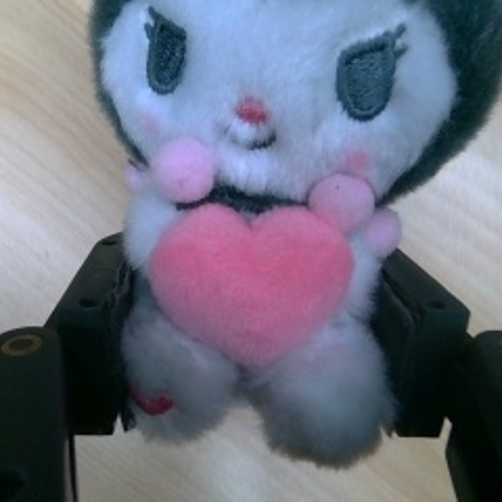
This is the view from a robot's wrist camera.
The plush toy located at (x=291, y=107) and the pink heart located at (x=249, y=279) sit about 2.3 centimetres from each other.
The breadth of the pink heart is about 2.5 centimetres.
